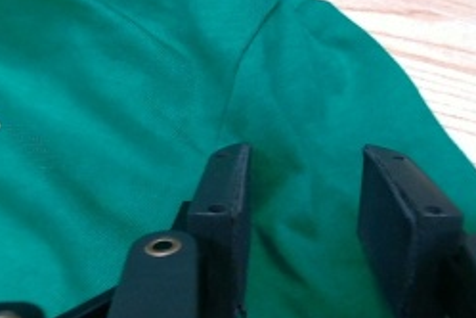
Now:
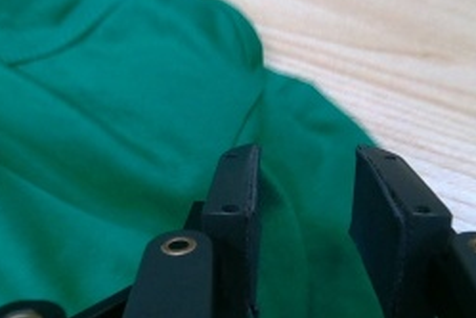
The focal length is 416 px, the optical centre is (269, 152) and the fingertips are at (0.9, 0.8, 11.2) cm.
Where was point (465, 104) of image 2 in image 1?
[456, 59]
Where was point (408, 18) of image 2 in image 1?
out of view
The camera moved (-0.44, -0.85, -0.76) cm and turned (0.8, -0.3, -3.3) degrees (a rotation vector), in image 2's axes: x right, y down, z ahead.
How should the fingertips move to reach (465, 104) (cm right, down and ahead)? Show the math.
Match in image 1: (456, 59)
Lens distortion: small
Without the rotation = (456, 59) rotated by (-0.8, 0.3, 3.3) degrees = (463, 76)
Disparity in y = 76 − 104 = -28 px
Pixels from centre = 76 − 152 = -76 px
Depth = (focal length × move down − pixels from centre × move ahead) / disparity = (416 × (-0.85) − (-76) × (-0.76)) / (-28) = (-353.6 − 57.76) / (-28) = -411.36 / (-28) = 14.7 cm
Right of the camera = (x − centre x) × depth / focal length = (465 − 269) × 14.7 / 416 = 6.9 cm
Down from the camera = (y − centre y) × depth / focal length = (104 − 152) × 14.7 / 416 = -1.7 cm
From the fingertips = (right, down, depth) − fingertips = (6.9, -1.7, 14.7) − (0.9, 0.8, 11.2) = (6.0, -2.5, 3.5) cm
Is that point where the fingertips would close? no
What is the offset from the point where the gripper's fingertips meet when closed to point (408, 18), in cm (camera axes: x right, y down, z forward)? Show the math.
Match in image 1: out of view, so can't triangulate
Depth ≈ 16.8 cm
Right of the camera = (x − centre x) × depth / focal length = (408 − 269) × 16.8 / 416 = 5.6 cm
Down from the camera = (y − centre y) × depth / focal length = (18 − 152) × 16.8 / 416 = -5.4 cm
From the fingertips = (right, down, depth) − fingertips = (5.6, -5.4, 16.8) − (0.9, 0.8, 11.2) = (4.7, -6.2, 5.6) cm
Is that point where the fingertips would close? no
